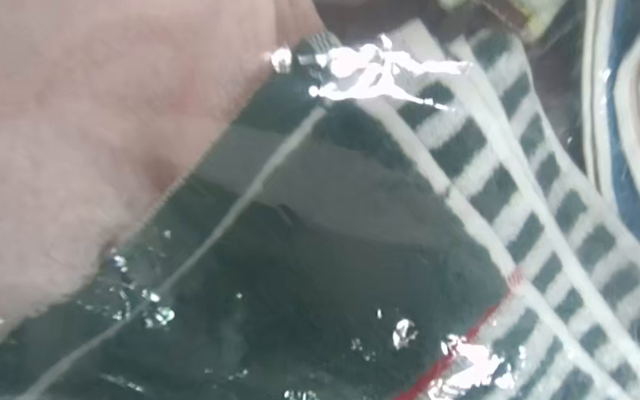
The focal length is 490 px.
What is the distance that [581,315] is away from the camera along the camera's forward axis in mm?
155

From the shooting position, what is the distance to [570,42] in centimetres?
14.4

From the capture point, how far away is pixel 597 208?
0.155 m

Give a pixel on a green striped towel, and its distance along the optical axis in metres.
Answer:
[551, 238], 0.150 metres

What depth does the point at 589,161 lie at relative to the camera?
0.503 ft

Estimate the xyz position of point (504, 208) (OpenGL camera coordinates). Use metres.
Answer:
(0.057, -0.002, -0.145)

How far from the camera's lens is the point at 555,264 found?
0.151m

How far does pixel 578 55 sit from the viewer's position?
14.5 centimetres

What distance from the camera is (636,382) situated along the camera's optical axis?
0.541 ft

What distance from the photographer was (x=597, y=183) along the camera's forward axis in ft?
0.508
